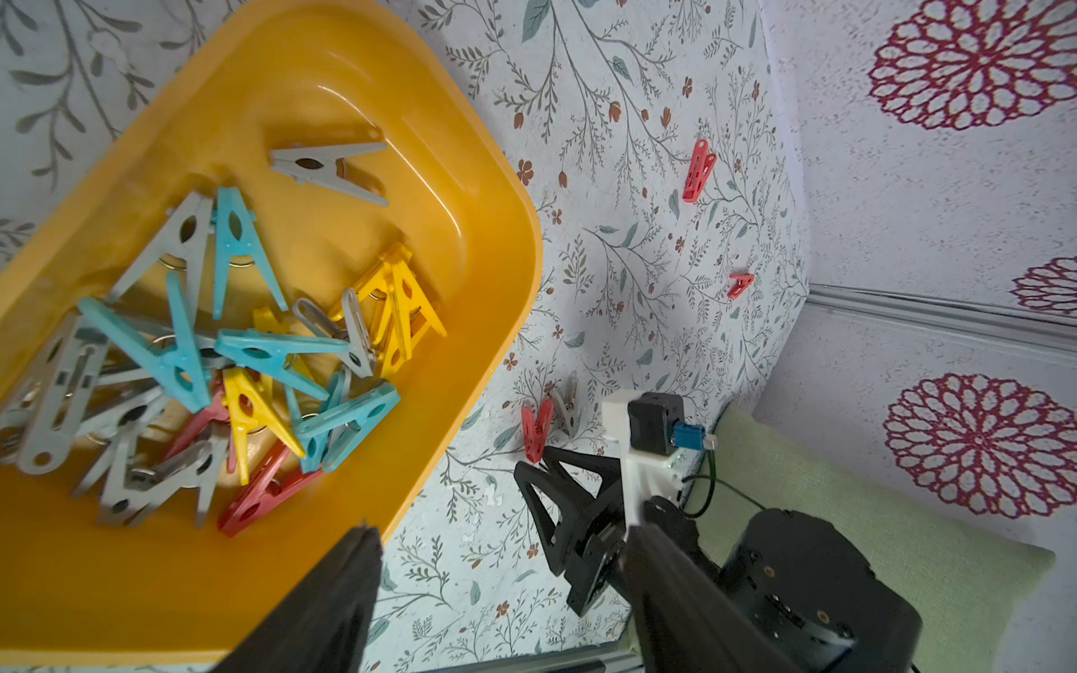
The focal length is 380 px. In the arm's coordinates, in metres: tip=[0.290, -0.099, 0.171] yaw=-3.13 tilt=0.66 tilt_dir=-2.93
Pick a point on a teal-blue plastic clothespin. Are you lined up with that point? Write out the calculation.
Teal-blue plastic clothespin: at (174, 365)
Where the gripper would land if lowered straight down: (348, 355)
Gap right in the picture ≈ -0.069 m
Gap up in the picture ≈ 0.016 m, after correcting for the viewing angle (in raw pixels, the point is below the landing spot)
Picture right, in the arm's axes = (cos(yaw), sin(yaw)) = (cos(-3.13), sin(-3.13)) = (-1.000, -0.012)
Picture up, in the arm's axes = (-sin(yaw), cos(yaw)) = (0.012, -1.000)
Move = gap right · picture right + gap up · picture up = -0.069 · (-1.000, -0.012) + 0.016 · (0.012, -1.000) = (0.069, -0.015) m
New position = tip + move = (0.290, -0.099) + (0.069, -0.015) = (0.359, -0.114) m
Distance to move = √(0.069² + (-0.015)²) = 0.071 m
Lined up (within 0.02 m)? 0.071 ≥ 0.02, so no
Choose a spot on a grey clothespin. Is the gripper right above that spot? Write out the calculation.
Grey clothespin: at (312, 164)
Where the gripper would land if lowered straight down: (348, 355)
Gap right in the picture ≈ 0.000 m
Gap up in the picture ≈ 0.090 m
Picture right, in the arm's axes = (cos(yaw), sin(yaw)) = (cos(-3.13), sin(-3.13)) = (-1.000, -0.012)
Picture up, in the arm's axes = (-sin(yaw), cos(yaw)) = (0.012, -1.000)
Move = gap right · picture right + gap up · picture up = 0.000 · (-1.000, -0.012) + 0.090 · (0.012, -1.000) = (0.001, -0.090) m
New position = tip + move = (0.290, -0.099) + (0.001, -0.090) = (0.291, -0.189) m
Distance to move = √(0.001² + (-0.090)²) = 0.090 m
Lined up (within 0.02 m)? 0.090 ≥ 0.02, so no
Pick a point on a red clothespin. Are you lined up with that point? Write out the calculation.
Red clothespin: at (701, 166)
Where the gripper would land if lowered straight down: (348, 355)
Gap right in the picture ≈ 0.373 m
Gap up in the picture ≈ 0.098 m
Picture right, in the arm's axes = (cos(yaw), sin(yaw)) = (cos(-3.13), sin(-3.13)) = (-1.000, -0.012)
Picture up, in the arm's axes = (-sin(yaw), cos(yaw)) = (0.012, -1.000)
Move = gap right · picture right + gap up · picture up = 0.373 · (-1.000, -0.012) + 0.098 · (0.012, -1.000) = (-0.372, -0.102) m
New position = tip + move = (0.290, -0.099) + (-0.372, -0.102) = (-0.082, -0.201) m
Distance to move = √((-0.372)² + (-0.102)²) = 0.386 m
Lined up (within 0.02 m)? 0.386 ≥ 0.02, so no
